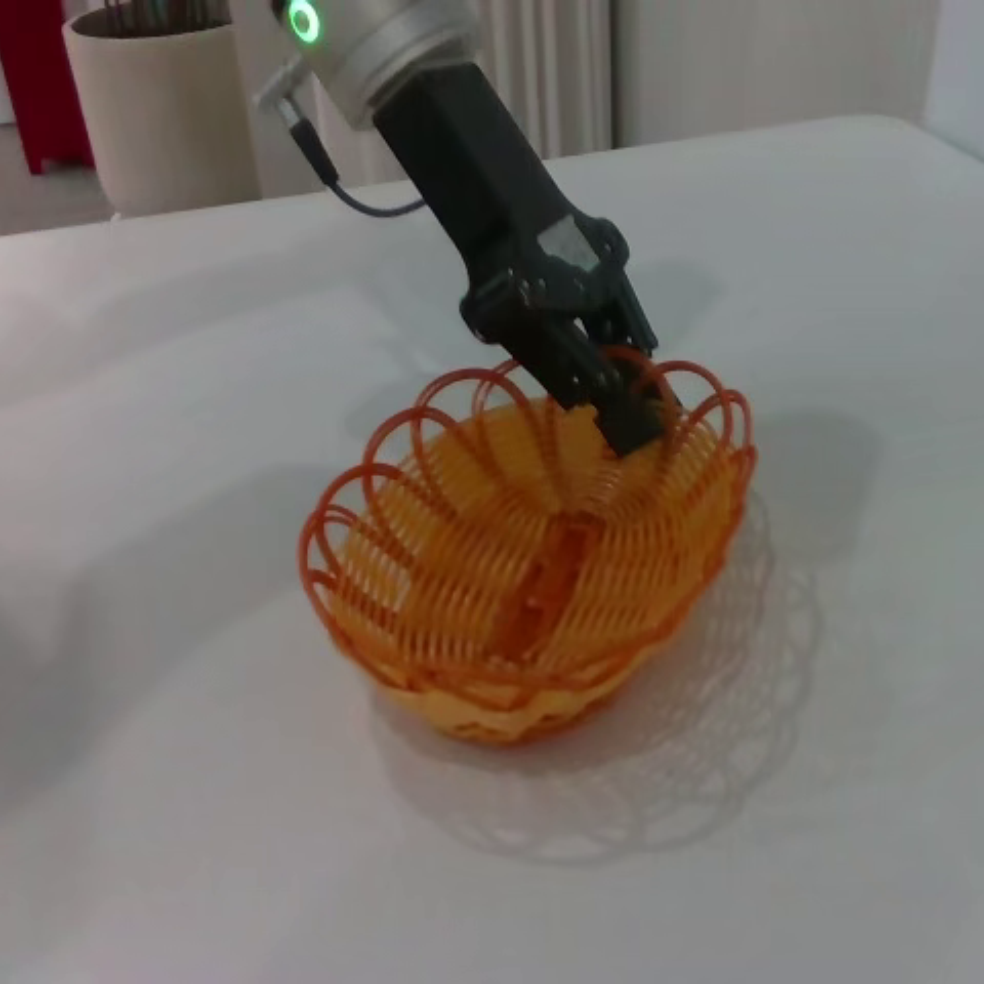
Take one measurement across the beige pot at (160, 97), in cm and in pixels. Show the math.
Real size ≈ 27.7 cm
Opposite edges: (84, 120), (242, 93)
Apparent size = √((242 − 84)² + (120 − 93)²) = 160 px
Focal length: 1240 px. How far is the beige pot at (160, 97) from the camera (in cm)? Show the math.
Depth = focal length × real size ÷ apparent size = 1240 × 27.7 ÷ 160 = 214.7 cm
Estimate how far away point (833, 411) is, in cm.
49.7
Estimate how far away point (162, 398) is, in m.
0.536
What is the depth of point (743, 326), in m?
0.565
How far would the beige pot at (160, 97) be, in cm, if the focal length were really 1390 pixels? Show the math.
Depth = focal length × real size ÷ apparent size = 1390 × 27.7 ÷ 160 = 240.6 cm
